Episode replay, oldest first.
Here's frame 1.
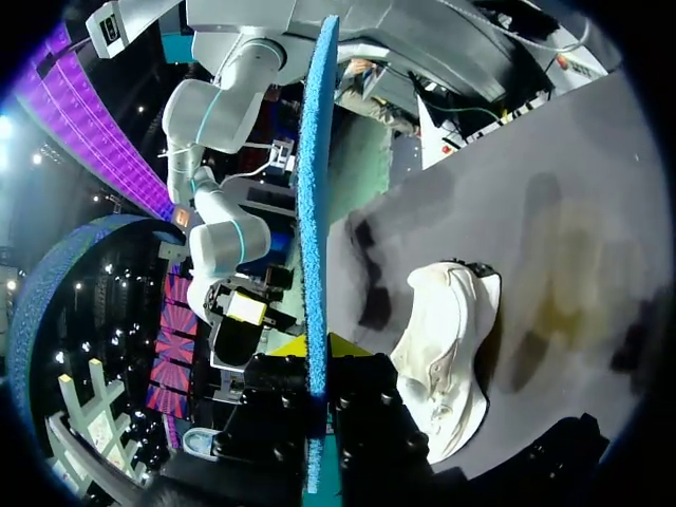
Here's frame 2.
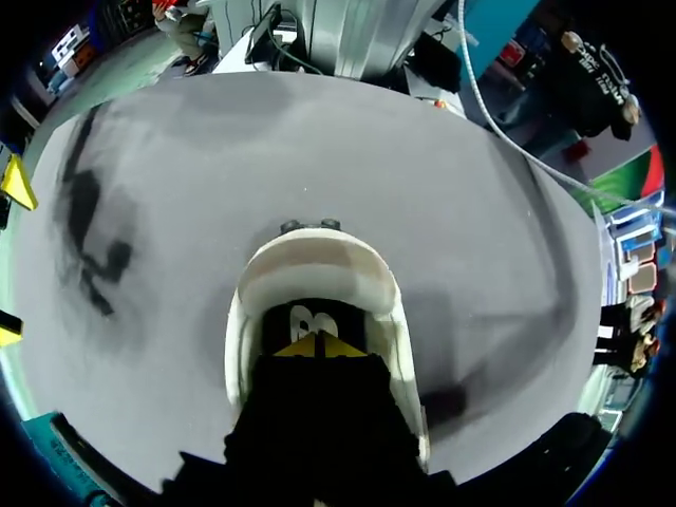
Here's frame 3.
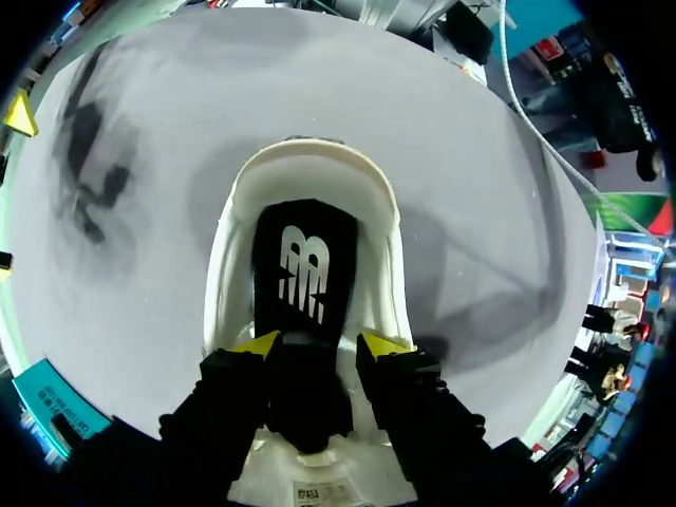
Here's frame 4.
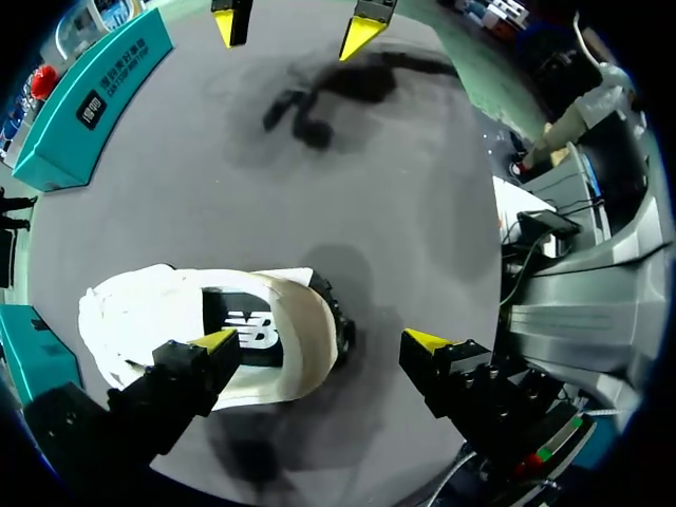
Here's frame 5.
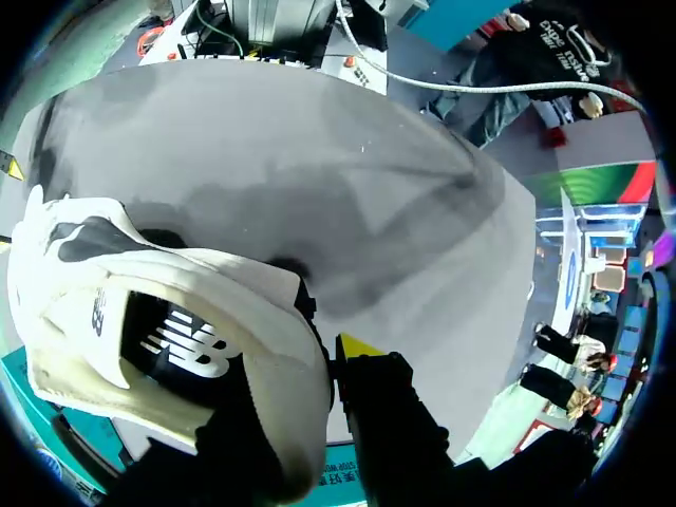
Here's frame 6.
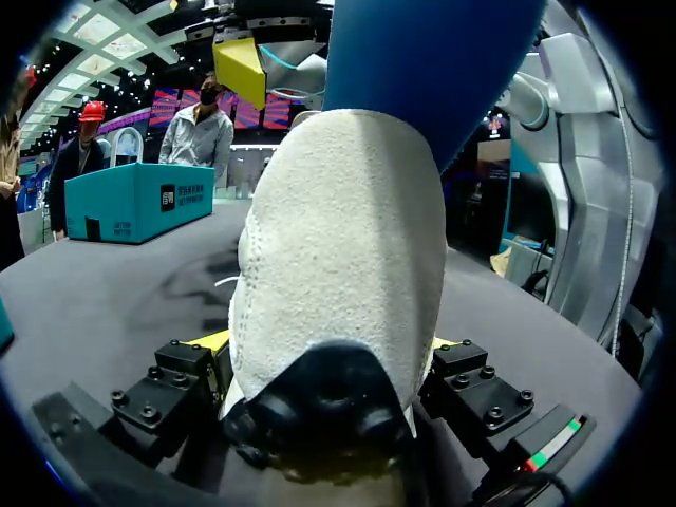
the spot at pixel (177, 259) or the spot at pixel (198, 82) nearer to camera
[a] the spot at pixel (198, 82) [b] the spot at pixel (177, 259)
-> [b]
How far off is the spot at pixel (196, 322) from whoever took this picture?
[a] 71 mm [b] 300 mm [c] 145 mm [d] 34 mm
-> [c]
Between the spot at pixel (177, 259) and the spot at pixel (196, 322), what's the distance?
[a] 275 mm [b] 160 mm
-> [b]
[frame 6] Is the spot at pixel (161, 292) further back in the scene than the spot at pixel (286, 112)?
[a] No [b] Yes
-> [a]
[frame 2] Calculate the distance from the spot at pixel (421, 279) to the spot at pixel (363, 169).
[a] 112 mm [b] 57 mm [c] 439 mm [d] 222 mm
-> [a]
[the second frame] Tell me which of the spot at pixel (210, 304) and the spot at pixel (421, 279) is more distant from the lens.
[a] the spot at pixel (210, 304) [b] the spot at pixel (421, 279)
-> [b]
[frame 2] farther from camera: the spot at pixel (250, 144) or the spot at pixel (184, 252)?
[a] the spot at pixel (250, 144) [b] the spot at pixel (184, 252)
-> [a]
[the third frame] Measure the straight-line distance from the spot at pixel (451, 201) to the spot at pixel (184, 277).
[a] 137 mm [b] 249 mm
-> [b]
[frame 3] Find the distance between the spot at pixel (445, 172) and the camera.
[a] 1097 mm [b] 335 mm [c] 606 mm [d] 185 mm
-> [d]
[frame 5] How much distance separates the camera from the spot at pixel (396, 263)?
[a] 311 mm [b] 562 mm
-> [a]
